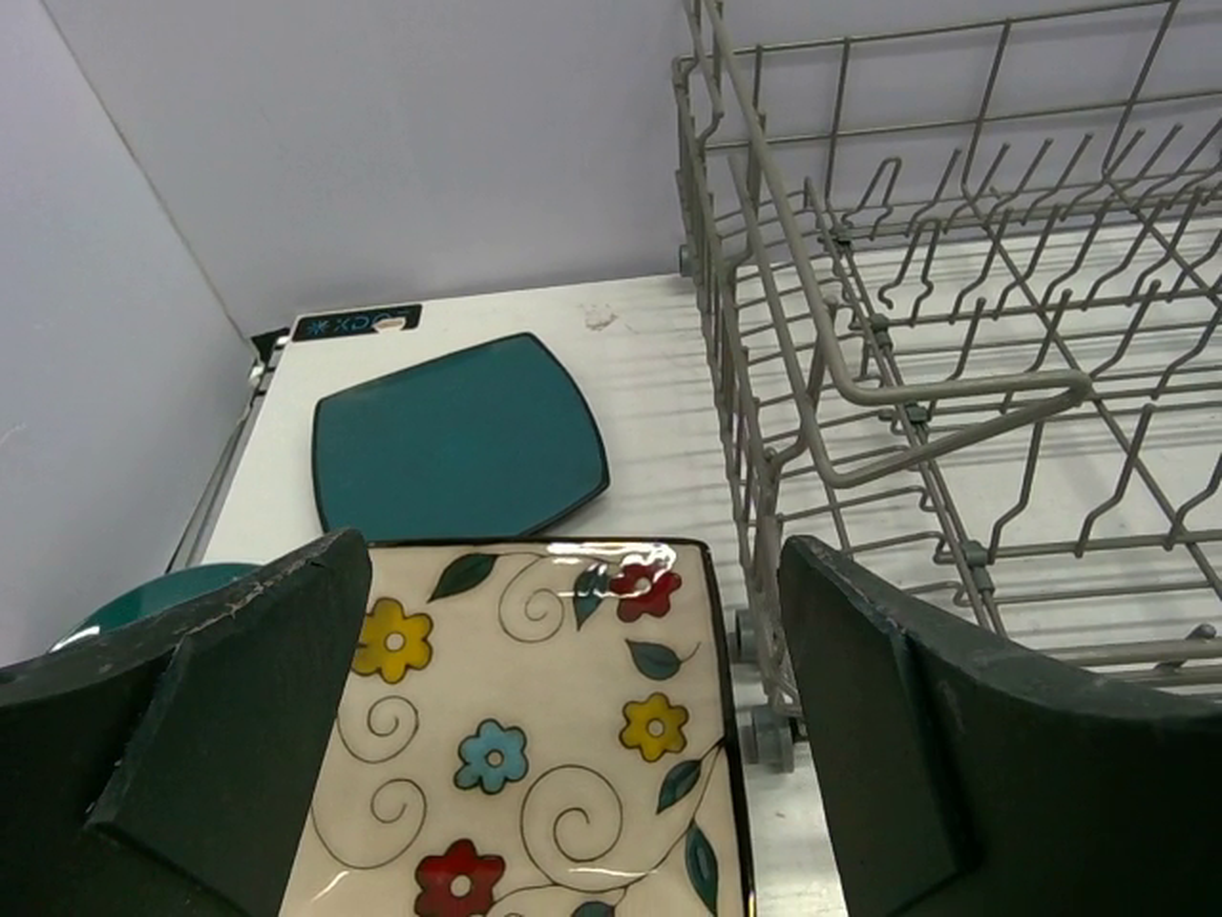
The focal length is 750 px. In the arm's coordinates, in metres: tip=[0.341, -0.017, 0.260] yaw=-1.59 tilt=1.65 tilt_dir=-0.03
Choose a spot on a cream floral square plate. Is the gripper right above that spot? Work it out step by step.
Cream floral square plate: at (531, 763)
Going straight down, the gripper lands at: (638, 882)
Gap right in the picture ≈ -0.050 m
Gap up in the picture ≈ 0.053 m
Picture right, in the arm's axes = (cos(yaw), sin(yaw)) = (cos(-1.59), sin(-1.59)) = (-0.019, -1.000)
Picture up, in the arm's axes = (-sin(yaw), cos(yaw)) = (1.000, -0.019)
Move = gap right × picture right + gap up × picture up = -0.050 × (-0.019, -1.000) + 0.053 × (1.000, -0.019) = (0.054, 0.049) m
Goal = tip + move = (0.341, -0.017) + (0.054, 0.049) = (0.395, 0.032) m
Length of the move = √(0.054² + 0.049²) = 0.073 m
Lined up (within 0.02 m)? 0.073 ≥ 0.02, so no
